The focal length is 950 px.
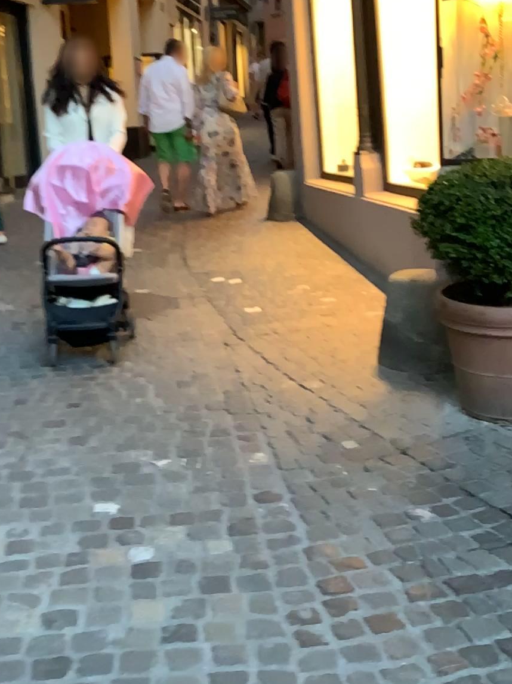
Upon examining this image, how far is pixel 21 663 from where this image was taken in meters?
2.35

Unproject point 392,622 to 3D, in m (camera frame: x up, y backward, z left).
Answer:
(-0.70, -2.46, -0.34)

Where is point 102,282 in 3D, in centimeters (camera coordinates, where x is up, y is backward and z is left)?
(30, -484, 78)

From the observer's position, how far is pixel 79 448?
372cm

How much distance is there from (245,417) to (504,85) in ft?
6.15

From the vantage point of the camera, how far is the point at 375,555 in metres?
2.81

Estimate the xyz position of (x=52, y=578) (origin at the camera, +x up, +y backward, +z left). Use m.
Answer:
(-0.65, -2.74, 0.57)

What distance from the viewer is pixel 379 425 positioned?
3843 millimetres

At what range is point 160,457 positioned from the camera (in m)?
3.61

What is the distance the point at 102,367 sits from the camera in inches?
187

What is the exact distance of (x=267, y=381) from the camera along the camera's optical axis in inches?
176

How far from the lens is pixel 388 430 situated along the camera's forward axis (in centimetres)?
379

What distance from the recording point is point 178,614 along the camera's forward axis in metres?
2.53
